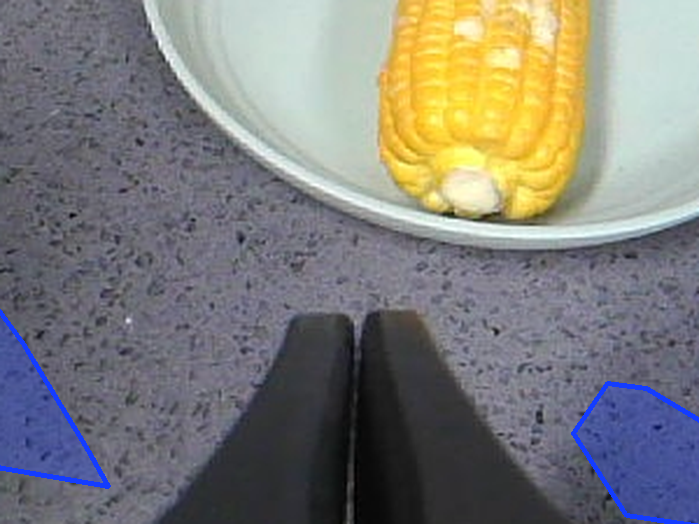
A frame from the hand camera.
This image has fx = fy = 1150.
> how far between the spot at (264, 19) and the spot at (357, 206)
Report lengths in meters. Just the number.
0.085
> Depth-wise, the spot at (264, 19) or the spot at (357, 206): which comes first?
spot at (357, 206)
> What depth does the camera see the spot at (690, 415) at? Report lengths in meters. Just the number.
0.274
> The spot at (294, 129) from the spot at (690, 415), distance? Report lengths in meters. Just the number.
0.124
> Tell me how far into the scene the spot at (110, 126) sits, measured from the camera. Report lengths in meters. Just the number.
0.312
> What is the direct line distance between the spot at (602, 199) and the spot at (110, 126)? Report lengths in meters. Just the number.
0.134
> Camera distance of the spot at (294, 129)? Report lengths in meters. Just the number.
0.311
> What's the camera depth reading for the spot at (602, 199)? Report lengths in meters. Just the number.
0.300
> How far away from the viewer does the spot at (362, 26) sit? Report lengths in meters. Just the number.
0.334
